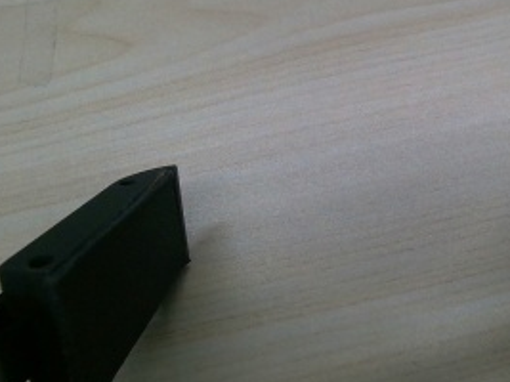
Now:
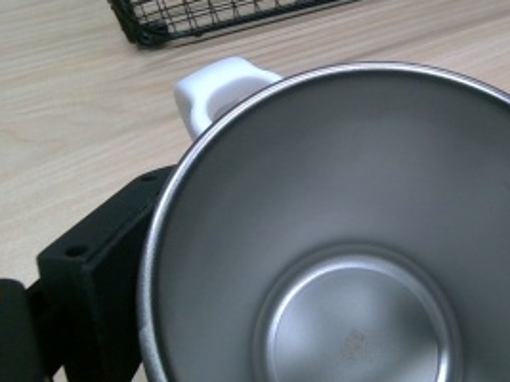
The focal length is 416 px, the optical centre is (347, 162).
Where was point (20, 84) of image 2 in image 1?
out of view
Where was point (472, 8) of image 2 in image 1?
out of view
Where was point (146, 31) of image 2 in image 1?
out of view
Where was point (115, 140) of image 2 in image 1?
out of view
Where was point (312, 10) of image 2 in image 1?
out of view
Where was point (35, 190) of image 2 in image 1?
out of view
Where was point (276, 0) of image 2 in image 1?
out of view
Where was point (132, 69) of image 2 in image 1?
out of view
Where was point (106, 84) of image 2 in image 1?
out of view
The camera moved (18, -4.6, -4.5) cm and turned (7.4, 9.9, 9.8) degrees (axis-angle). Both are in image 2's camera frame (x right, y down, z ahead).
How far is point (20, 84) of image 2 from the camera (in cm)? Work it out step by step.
Match in image 1: out of view, so can't triangulate
Depth by eye ~ 22.0 cm
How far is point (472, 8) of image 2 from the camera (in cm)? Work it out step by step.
Match in image 1: out of view, so can't triangulate
Depth by eye ~ 27.8 cm
